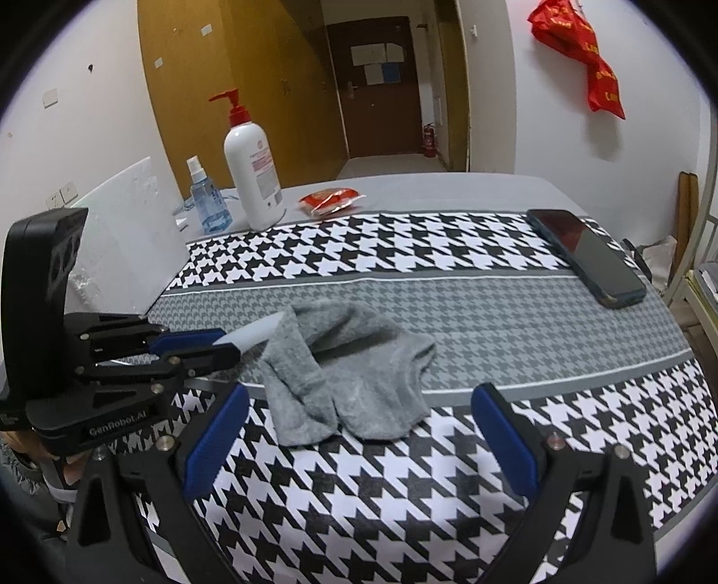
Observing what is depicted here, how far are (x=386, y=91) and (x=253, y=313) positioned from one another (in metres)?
3.751

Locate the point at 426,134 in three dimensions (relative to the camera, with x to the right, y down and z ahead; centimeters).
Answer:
(85.5, -220.4, 296.6)

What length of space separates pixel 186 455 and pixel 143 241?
0.301m

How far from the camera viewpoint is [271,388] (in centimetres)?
13.9

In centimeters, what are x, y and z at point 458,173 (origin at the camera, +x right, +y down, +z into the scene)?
(17.0, -22.7, 41.1)

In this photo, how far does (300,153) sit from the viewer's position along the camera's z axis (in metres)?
1.828

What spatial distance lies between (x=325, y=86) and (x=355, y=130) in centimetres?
90.6

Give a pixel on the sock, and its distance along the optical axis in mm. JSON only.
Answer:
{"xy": [350, 360], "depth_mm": 169}

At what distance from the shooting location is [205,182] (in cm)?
33.7

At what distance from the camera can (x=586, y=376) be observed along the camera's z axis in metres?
0.132

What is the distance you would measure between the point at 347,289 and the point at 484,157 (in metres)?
1.646

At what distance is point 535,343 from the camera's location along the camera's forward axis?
6.34 inches

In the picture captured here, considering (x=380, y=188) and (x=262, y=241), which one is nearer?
(x=262, y=241)

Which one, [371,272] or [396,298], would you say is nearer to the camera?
[396,298]

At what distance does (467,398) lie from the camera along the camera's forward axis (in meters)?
0.145

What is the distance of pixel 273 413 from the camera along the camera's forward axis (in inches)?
5.28

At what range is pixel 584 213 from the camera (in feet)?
0.929

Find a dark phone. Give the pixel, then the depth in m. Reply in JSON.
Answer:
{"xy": [588, 261], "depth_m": 0.195}

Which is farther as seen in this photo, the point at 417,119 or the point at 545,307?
the point at 417,119

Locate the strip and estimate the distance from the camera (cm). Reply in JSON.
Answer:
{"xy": [256, 335], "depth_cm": 18.1}
